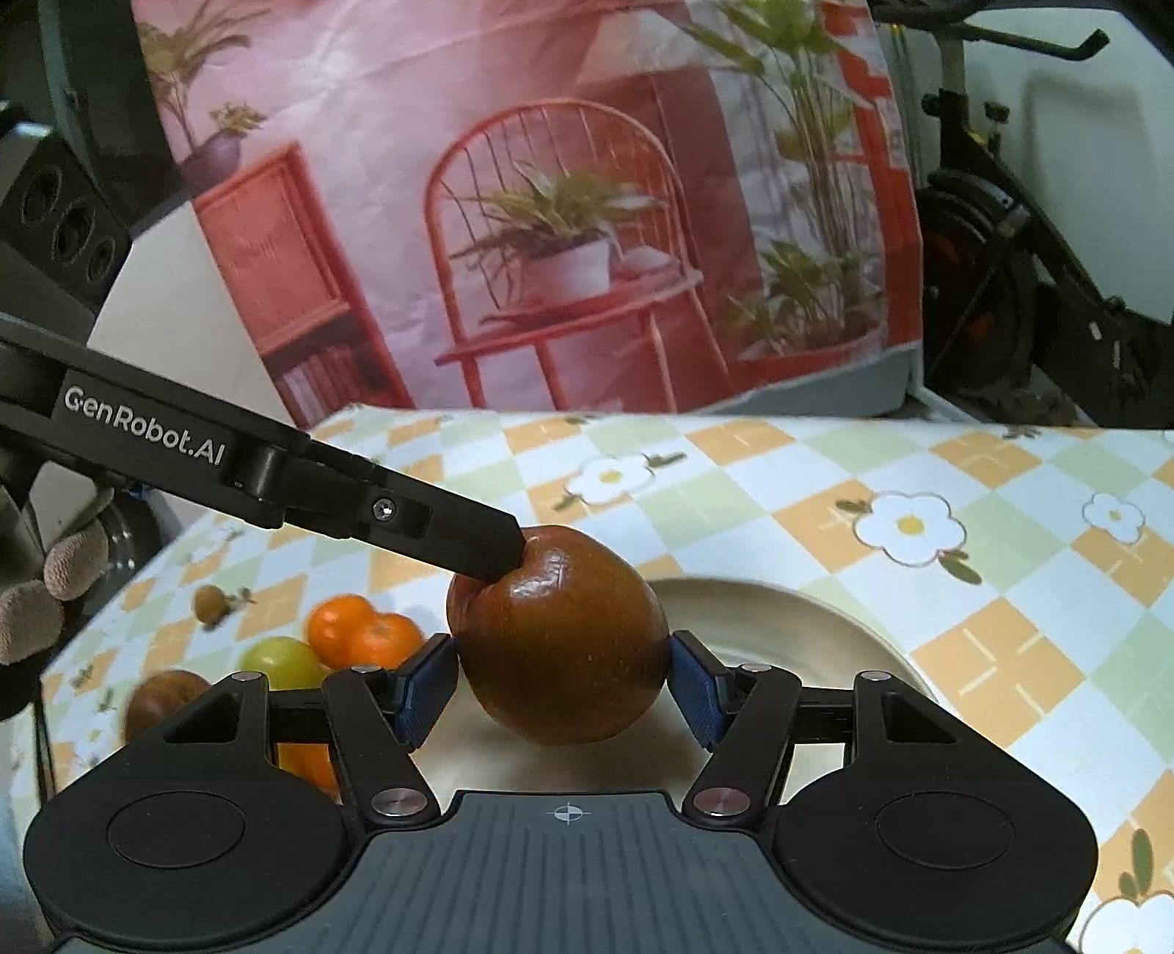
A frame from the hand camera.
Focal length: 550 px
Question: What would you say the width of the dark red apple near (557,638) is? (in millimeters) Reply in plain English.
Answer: In reality, the dark red apple near (557,638) is 51 millimeters wide.

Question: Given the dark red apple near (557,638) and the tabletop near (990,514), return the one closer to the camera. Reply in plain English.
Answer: Depth-wise, of the dark red apple near (557,638) and the tabletop near (990,514), the nearer is the dark red apple.

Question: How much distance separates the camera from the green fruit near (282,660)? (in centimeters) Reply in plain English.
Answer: The green fruit near (282,660) appears at a camera distance of 21.7 centimeters.

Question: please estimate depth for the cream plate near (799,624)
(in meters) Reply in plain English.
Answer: Relative to the camera, the cream plate near (799,624) sits at a depth of 0.176 meters.

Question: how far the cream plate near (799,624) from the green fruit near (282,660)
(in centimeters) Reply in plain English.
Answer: The distance from the cream plate near (799,624) to the green fruit near (282,660) is 21.4 centimeters.

